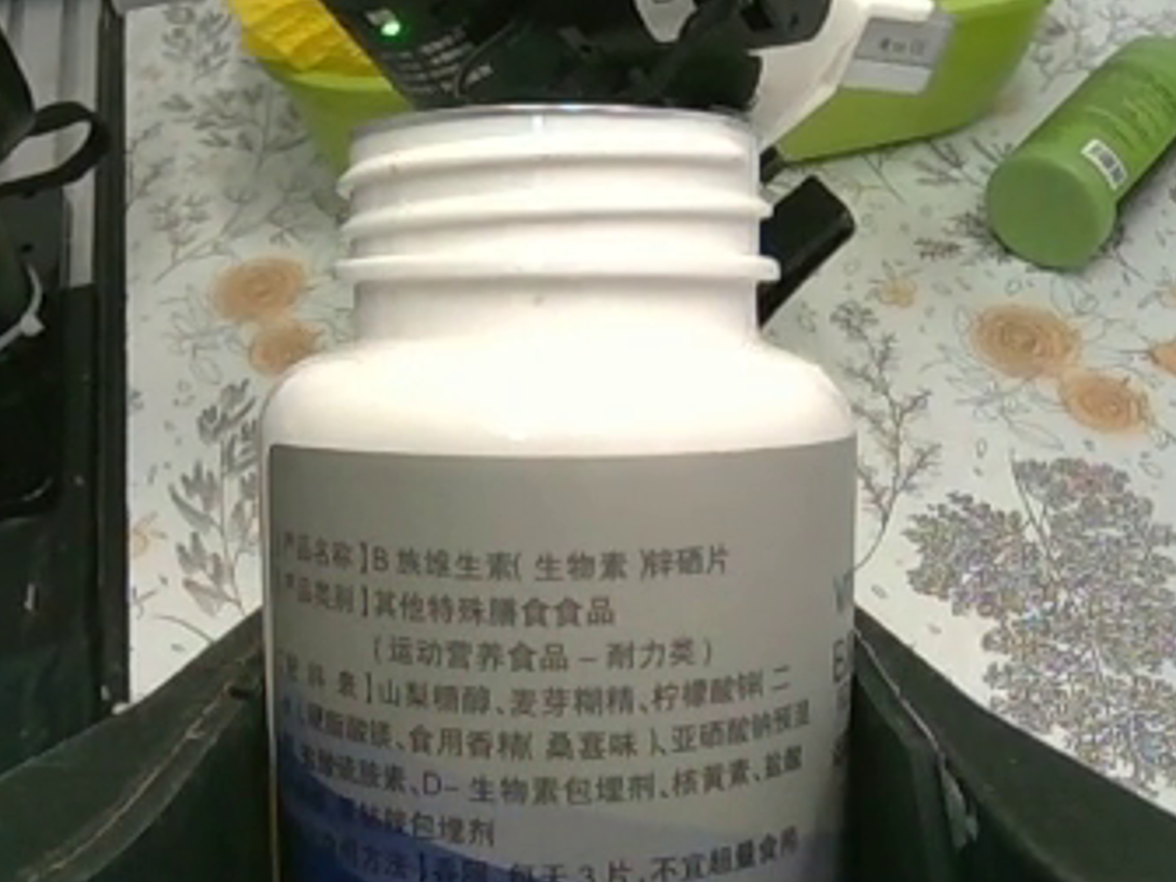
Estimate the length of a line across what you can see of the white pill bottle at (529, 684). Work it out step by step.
Physical span ≈ 4.5 cm
Opposite edges: (271, 684), (845, 684)
Span in pixels = 845 - 271 = 574 px
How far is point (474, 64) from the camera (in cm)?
33.3
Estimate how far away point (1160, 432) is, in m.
0.48
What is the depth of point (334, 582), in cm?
10.1
